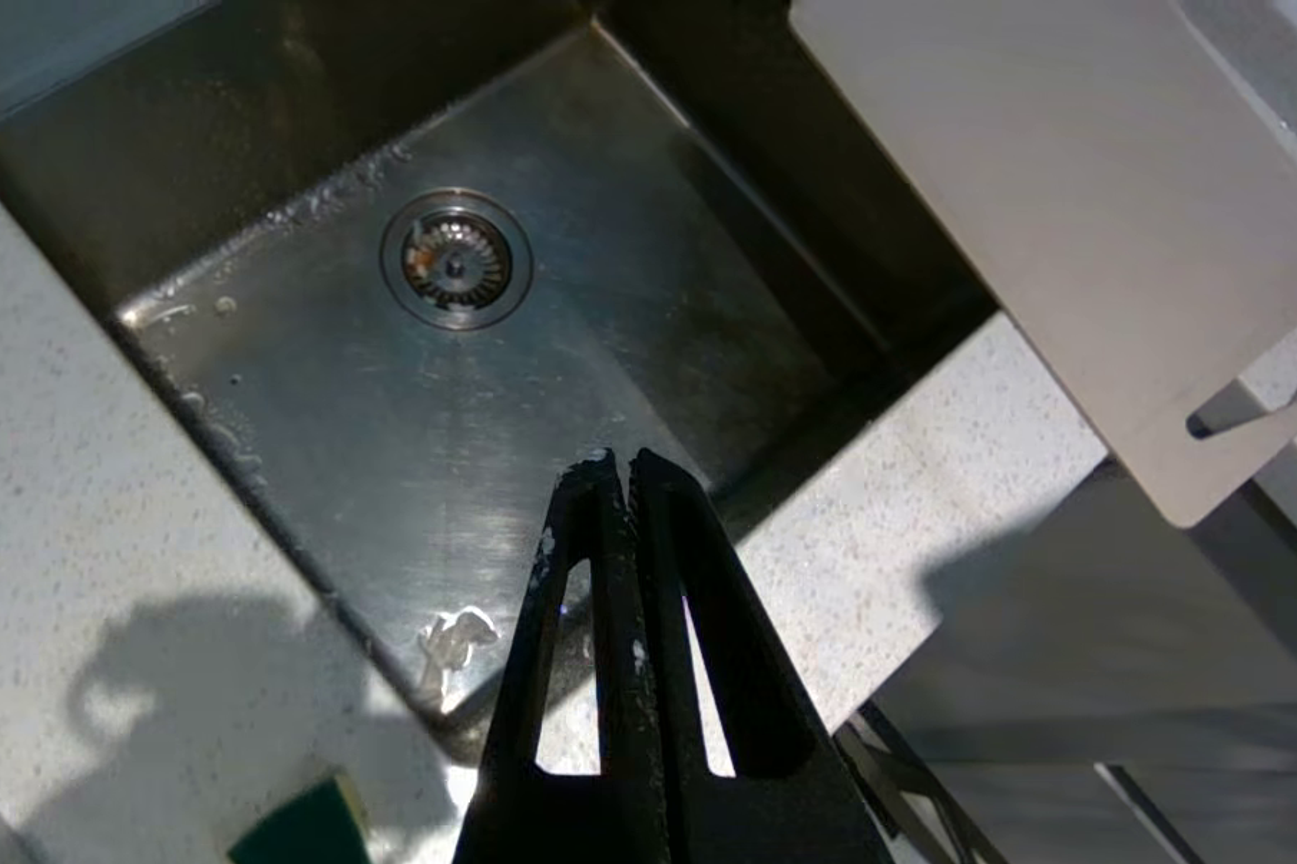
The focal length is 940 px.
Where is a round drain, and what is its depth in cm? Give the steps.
Pixel: (457, 248)
Endpoints: (381, 260), (530, 260)
Span in the image = 530 - 381 = 149 px
Actual span ~ 11.3 cm
Depth = focal length * actual span / span in the image = 940 * 11.3 / 149 = 71.3 cm
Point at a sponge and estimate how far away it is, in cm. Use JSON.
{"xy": [304, 847], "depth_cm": 36.1}
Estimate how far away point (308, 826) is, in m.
0.367
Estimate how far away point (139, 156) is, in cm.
55.3
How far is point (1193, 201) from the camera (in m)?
0.582
